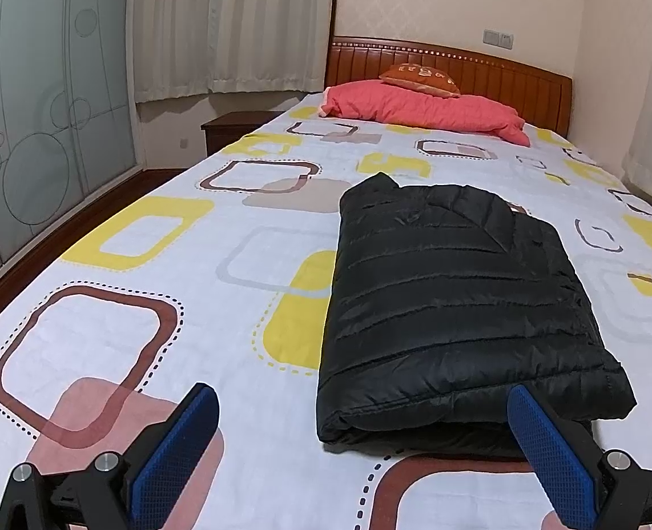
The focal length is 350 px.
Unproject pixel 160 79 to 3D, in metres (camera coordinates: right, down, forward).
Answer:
(-1.052, -1.160, 1.800)

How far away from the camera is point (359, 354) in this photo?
259 mm

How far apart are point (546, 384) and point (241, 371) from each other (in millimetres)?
255

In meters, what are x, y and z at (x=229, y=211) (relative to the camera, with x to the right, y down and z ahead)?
(-0.166, -0.093, 0.585)

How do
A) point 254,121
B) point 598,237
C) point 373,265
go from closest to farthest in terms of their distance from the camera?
1. point 373,265
2. point 598,237
3. point 254,121

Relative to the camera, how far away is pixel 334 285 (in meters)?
0.358

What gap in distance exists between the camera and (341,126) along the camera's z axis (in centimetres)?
119.7

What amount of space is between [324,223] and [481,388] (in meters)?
0.388

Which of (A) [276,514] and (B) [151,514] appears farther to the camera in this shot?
(A) [276,514]

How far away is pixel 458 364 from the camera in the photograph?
0.217 m

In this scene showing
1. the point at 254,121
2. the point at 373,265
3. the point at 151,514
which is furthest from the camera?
the point at 254,121

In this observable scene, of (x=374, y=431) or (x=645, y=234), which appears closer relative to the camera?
(x=374, y=431)

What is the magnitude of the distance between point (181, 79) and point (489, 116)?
1714 mm

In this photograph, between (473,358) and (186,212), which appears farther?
(186,212)

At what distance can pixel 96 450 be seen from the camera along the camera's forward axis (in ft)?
0.710

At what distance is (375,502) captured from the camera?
208mm

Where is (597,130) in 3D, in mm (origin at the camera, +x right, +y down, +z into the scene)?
(1207, -654, 1169)

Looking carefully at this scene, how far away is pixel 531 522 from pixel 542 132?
176.3 cm

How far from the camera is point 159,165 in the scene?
7.321 ft

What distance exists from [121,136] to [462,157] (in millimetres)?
2184

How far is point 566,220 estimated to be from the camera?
0.619 m

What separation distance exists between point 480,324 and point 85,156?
7.597ft

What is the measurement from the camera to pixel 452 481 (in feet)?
0.715
